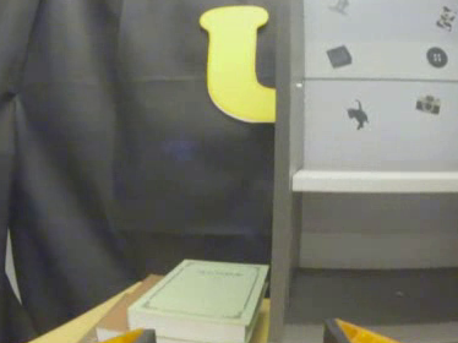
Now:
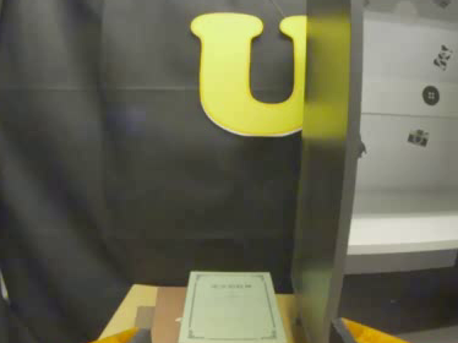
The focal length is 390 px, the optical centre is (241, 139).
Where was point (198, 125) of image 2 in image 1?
[206, 114]
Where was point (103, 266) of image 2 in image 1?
[107, 255]
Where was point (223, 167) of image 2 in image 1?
[230, 156]
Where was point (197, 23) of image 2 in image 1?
[206, 18]
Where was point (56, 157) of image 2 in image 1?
[73, 145]
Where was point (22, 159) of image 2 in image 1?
[42, 147]
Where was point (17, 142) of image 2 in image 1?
[40, 132]
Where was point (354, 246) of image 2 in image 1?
[301, 180]
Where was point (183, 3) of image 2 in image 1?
[194, 2]
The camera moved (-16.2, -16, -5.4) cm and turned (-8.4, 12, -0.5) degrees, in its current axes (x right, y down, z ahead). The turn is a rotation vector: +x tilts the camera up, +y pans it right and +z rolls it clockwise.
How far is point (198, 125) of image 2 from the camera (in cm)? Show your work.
In image 1: (206, 114)
Lens distortion: small
With the camera's turn undone = (206, 114) rotated by (8.4, -12, 0.5) degrees = (119, 52)
Shift in x = 119 - 198 = -79 px
Pixels from centre = 119 - 241 = -122 px
Depth = (focal length * move right - pixels from centre * move ahead) / shift = (390 * (-16.2) - (-122) * (-5.4)) / (-79) = (-6318 - 658.8) / (-79) = -6976.8 / (-79) = 88.3 cm
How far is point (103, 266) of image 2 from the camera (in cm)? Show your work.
In image 1: (107, 255)
Lens distortion: too large to triangulate
Depth by eye ~ 87.2 cm
